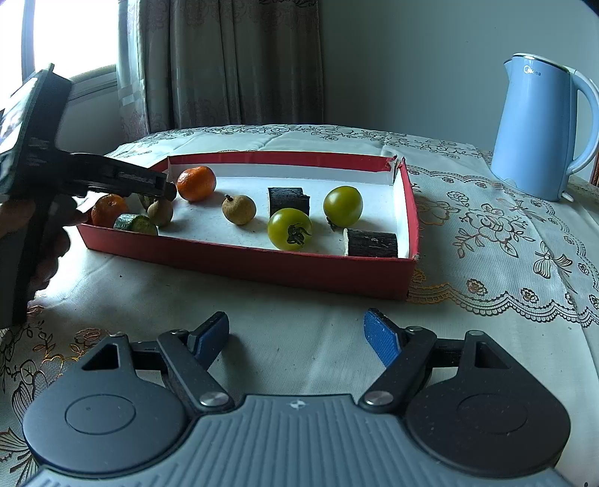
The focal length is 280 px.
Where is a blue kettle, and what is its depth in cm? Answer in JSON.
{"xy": [520, 163], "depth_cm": 32.5}
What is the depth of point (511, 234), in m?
0.234
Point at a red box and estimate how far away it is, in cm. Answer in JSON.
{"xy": [367, 276], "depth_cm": 16.7}
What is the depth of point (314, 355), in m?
0.148
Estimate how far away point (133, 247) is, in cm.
20.5
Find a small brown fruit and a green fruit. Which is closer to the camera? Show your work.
Small brown fruit: at (238, 208), depth ≈ 24.3 cm
Green fruit: at (290, 225), depth ≈ 20.5 cm
Comparison: 20.5 < 24.3
Answer: green fruit
